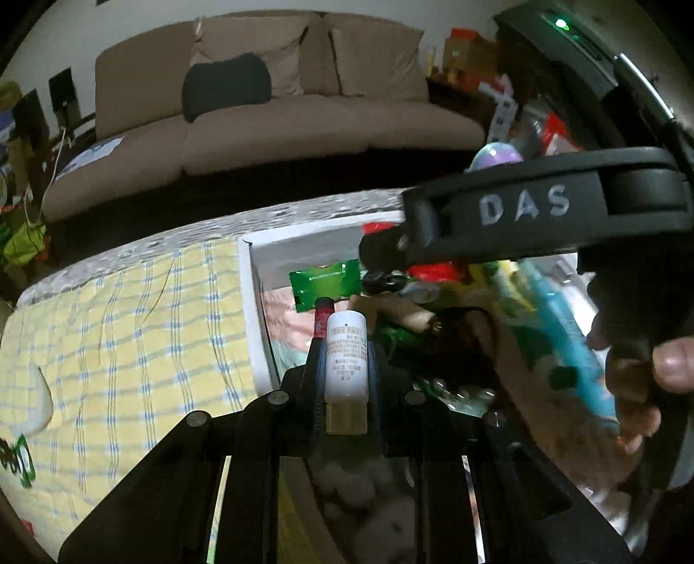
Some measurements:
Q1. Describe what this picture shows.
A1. A black gripper holds a small bottle over an open box of assorted items, beside a yellow checked cloth, with a brown sofa in the background and a person's hand at the right.

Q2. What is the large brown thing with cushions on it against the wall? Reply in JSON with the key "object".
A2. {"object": "sofa"}

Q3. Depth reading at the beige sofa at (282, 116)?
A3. 75.0 centimetres

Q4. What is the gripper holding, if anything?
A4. a small white bottle

